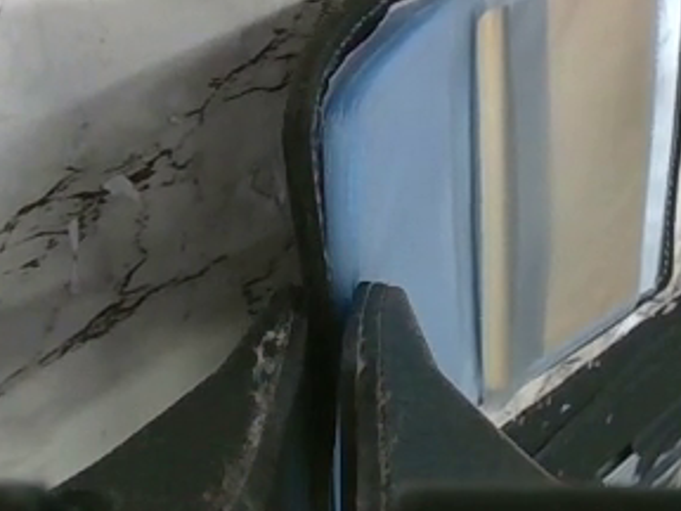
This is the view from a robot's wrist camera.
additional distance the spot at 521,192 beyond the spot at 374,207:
0.037 m
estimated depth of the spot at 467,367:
0.183 m
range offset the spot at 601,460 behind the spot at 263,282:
0.112 m
